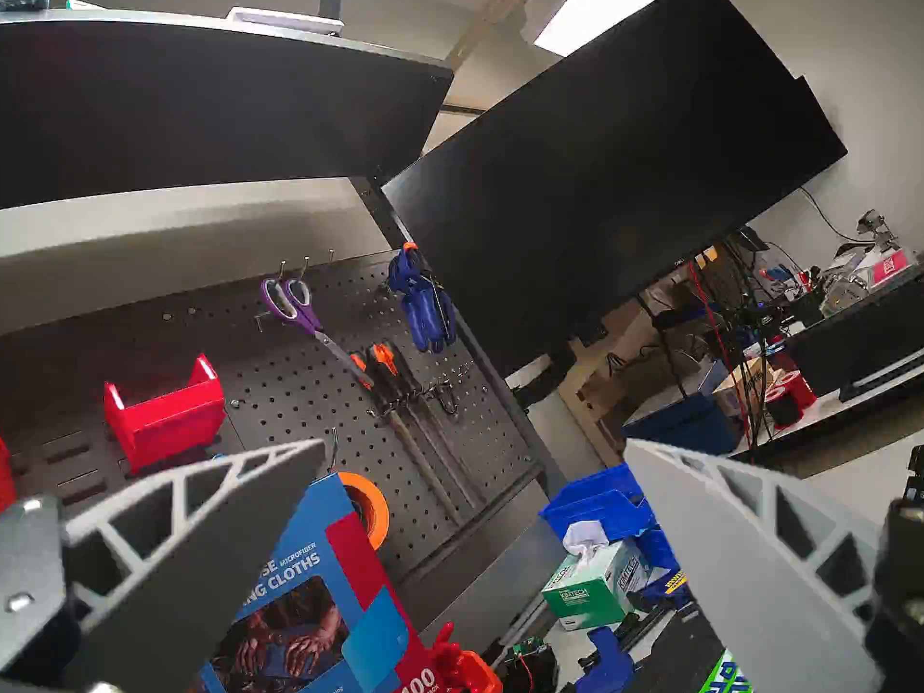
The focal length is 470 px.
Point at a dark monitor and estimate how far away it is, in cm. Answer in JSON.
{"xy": [669, 131], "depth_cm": 64.7}
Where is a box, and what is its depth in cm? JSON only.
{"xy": [587, 592], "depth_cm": 64.1}
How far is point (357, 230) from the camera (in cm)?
108.6
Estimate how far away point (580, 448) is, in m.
1.165
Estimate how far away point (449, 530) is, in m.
0.705
